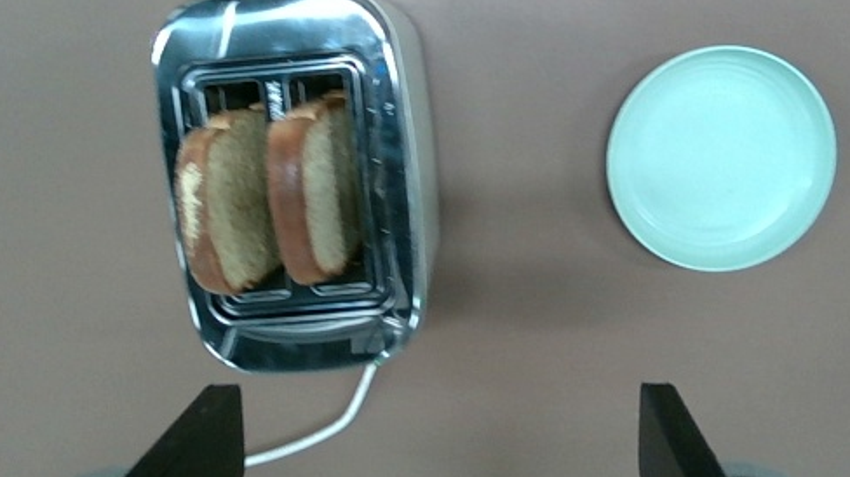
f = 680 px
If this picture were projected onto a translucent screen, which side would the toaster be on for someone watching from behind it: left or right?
Right
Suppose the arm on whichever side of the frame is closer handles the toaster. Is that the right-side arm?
No
